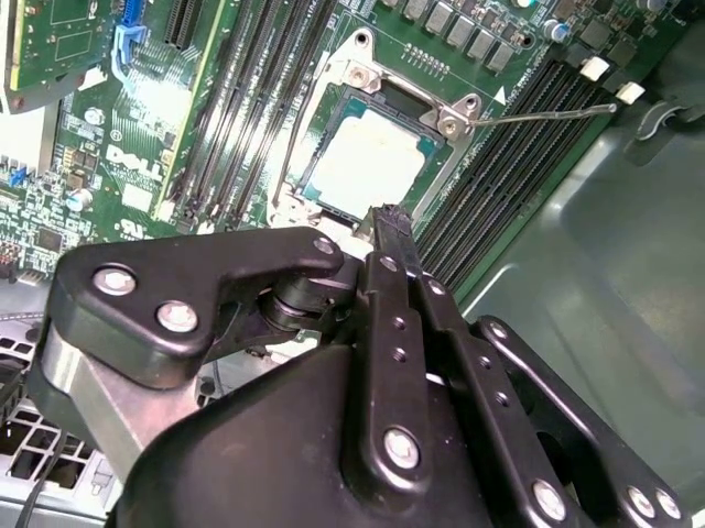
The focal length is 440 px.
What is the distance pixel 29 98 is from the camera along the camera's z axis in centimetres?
13.7

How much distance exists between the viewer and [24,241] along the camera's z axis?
0.230 metres

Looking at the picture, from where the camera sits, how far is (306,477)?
59 millimetres

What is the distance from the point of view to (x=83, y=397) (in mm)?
70

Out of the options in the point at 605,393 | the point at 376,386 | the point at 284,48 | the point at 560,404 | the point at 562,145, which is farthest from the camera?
the point at 562,145

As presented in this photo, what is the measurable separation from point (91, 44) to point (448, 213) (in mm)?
166

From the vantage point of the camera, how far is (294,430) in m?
0.065

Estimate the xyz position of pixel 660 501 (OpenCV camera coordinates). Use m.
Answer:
(0.060, 0.046, 0.083)

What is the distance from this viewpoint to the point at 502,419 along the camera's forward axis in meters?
0.079

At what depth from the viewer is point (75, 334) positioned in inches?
2.62

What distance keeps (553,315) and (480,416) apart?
0.131m

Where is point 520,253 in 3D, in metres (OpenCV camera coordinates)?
(0.089, -0.004, 0.230)

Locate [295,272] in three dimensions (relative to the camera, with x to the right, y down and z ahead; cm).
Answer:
(-1.3, 0.3, 10.4)

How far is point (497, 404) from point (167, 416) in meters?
0.058

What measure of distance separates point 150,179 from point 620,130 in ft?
0.739

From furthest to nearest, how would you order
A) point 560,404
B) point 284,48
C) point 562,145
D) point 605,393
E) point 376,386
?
point 562,145 → point 284,48 → point 605,393 → point 560,404 → point 376,386

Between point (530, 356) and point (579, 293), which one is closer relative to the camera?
point (530, 356)

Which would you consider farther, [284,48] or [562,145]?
[562,145]

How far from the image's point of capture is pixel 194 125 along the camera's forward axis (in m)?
0.182

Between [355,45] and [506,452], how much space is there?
166 mm

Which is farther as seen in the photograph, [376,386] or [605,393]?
[605,393]

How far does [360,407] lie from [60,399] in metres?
0.052

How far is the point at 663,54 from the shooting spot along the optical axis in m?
0.186
